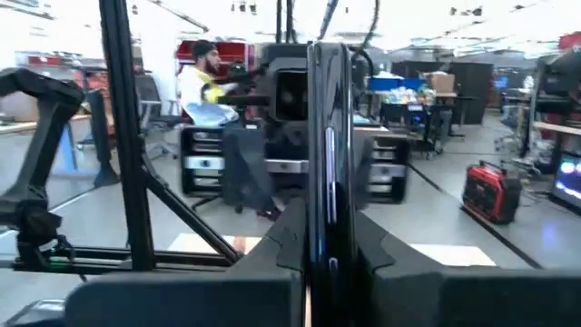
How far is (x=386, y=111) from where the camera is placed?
426.0 cm

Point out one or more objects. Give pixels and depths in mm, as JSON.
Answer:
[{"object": "black smartphone", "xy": [322, 173], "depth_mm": 82}]

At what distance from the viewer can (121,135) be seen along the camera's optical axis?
0.530 m

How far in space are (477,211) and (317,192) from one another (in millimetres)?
2951

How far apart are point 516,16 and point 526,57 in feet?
1.942

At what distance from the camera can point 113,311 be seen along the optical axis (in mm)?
35

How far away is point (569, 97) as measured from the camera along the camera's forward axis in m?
2.909

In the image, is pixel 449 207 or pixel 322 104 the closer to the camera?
pixel 322 104

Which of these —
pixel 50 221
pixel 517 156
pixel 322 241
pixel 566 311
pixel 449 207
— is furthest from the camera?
pixel 517 156

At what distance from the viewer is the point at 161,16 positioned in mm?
4328

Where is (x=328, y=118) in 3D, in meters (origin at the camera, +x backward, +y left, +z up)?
(-0.084, -0.011, 0.013)

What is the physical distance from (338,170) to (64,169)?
4.440 m

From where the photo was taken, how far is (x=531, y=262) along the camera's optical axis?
1.876m

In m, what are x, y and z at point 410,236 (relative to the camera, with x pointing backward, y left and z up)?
(-2.180, -0.909, -0.536)

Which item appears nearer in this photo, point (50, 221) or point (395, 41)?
point (50, 221)

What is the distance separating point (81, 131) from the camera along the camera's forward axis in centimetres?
367.6

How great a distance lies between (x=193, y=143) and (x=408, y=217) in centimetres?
255.7

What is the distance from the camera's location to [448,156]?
4.273m
